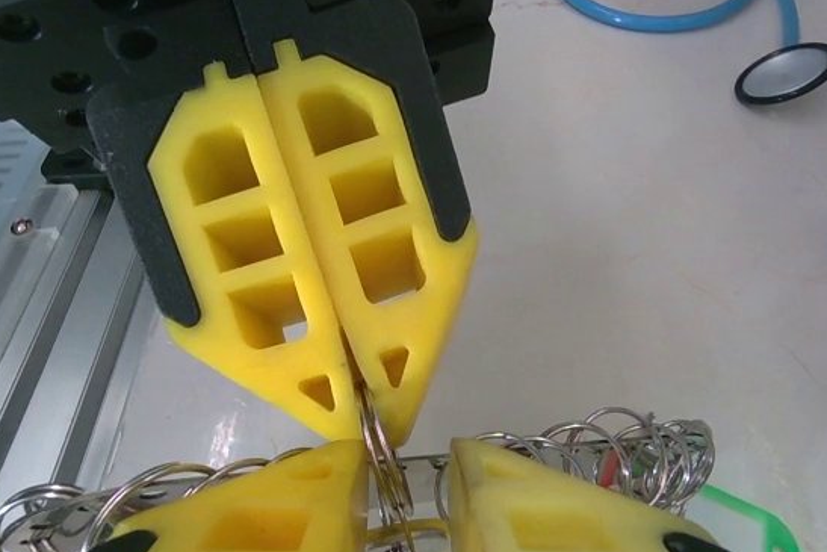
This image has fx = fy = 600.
1. how much left or right till im lined up with the black-rimmed stethoscope disc at [799, 68]
[inches]
Right: 7.8 inches
2. In the gripper frame, how far must I translate up or down so I'm aligned with the black-rimmed stethoscope disc at [799, 68]? [inches]
Up: 0.9 inches
3. Tell me how far into the scene the black-rimmed stethoscope disc at [799, 68] sits, measured from the camera. [inches]
Approximately 11.7 inches
